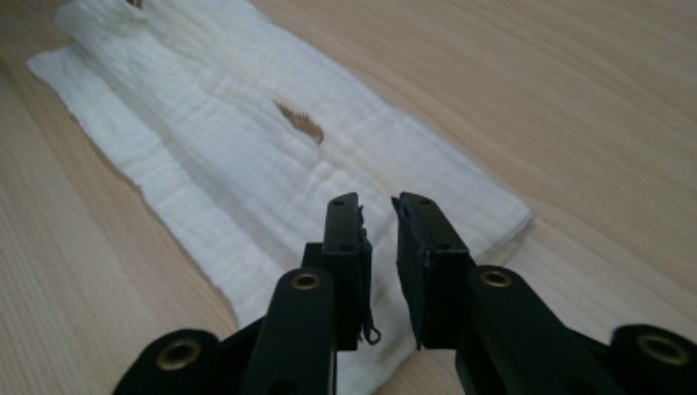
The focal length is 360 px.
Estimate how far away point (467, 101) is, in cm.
20.0
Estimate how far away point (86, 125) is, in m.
0.204
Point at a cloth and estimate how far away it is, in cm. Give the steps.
Position in the image: (204, 130)
Endpoints: (193, 254), (335, 65)
Size in the image = √((335 − 193)² + (254 − 65)²) = 236 px
Real size ≈ 12.9 cm
Depth = focal length × real size / size in the image = 360 × 12.9 / 236 = 19.7 cm
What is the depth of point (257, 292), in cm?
15.2
